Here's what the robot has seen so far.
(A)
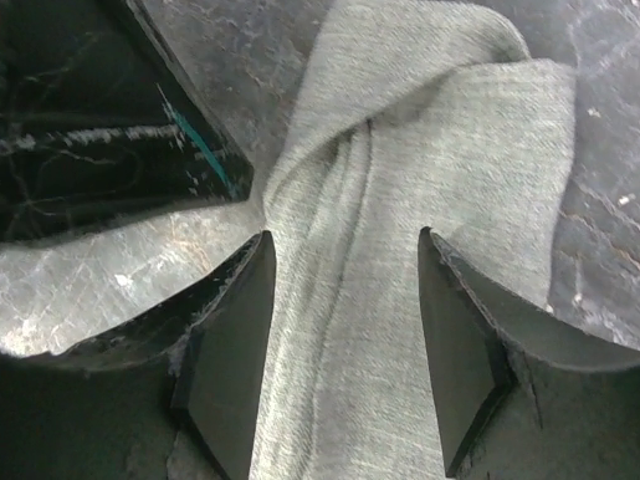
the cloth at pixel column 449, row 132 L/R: Right.
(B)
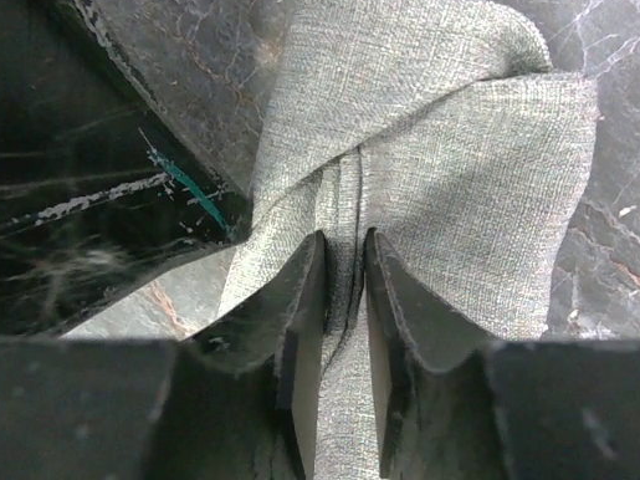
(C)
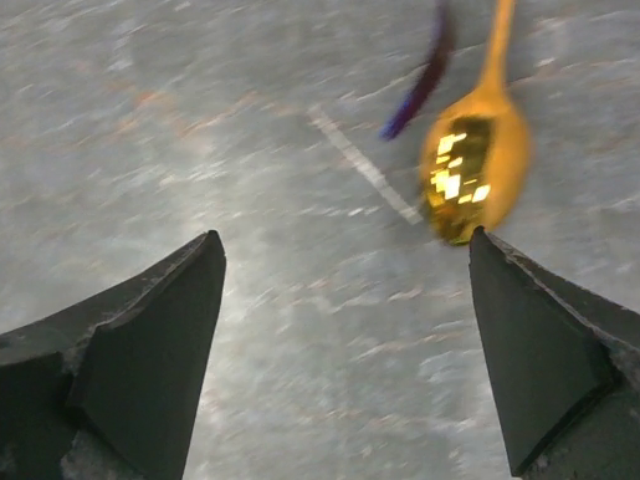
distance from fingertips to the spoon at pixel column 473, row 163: 9.0 cm.
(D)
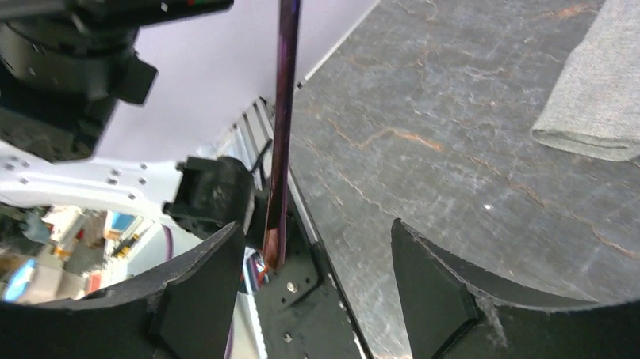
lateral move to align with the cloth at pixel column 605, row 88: 20.9 cm right.
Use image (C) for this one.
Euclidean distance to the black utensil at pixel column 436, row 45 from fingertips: 12.0 cm.
